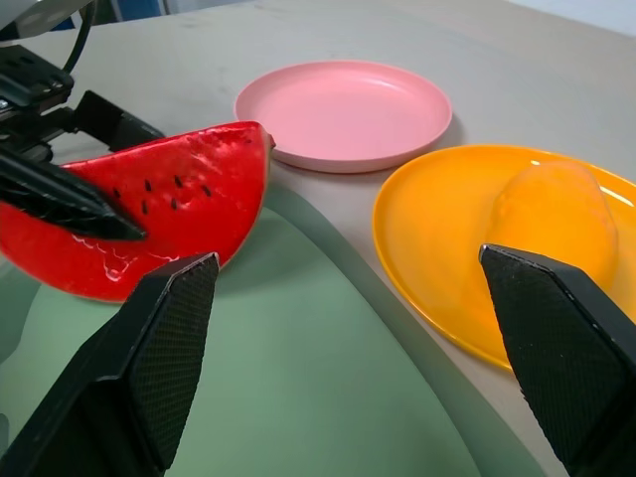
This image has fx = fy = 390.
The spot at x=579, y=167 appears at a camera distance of 225 mm.
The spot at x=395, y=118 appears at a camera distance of 363 mm.
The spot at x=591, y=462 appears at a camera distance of 64 mm.
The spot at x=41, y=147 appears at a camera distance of 233 mm.
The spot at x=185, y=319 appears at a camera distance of 79 mm.
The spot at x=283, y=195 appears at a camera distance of 285 mm.
